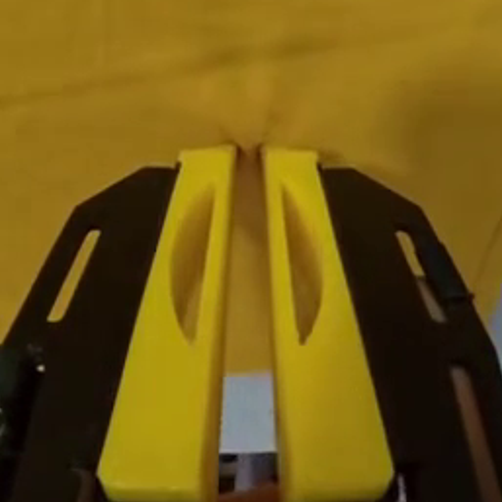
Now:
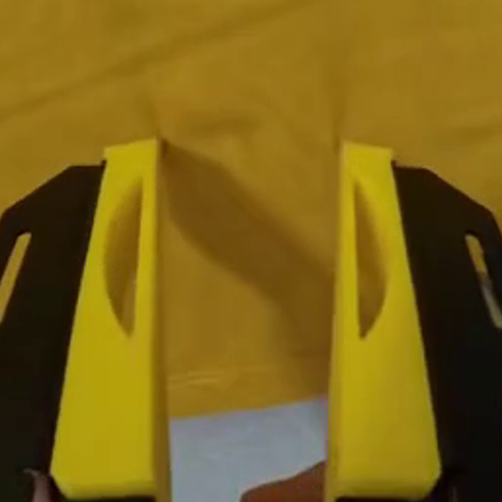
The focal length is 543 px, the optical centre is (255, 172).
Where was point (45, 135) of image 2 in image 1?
[56, 127]
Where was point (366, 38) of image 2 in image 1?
[400, 88]
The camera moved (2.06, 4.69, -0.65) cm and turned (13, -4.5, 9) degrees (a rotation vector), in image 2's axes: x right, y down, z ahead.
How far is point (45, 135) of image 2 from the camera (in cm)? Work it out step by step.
Same point in image 1: (56, 127)
Lens distortion: too large to triangulate
Depth: about 18.4 cm
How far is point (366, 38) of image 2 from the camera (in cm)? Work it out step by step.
Same point in image 1: (400, 88)
Lens distortion: small
With the camera's turn undone = (400, 88) rotated by (-13, 4.5, -9) degrees = (439, 186)
Disparity in y = 186 - 38 = 148 px
Pixels from centre = 186 - 172 = 14 px
Depth = (focal length * move down - pixels from centre * move ahead) / disparity = (543 * 4.69 - 14 * (-0.65)) / 148 = (2546.67 - (-9.1)) / 148 = 2555.77 / 148 = 17.3 cm
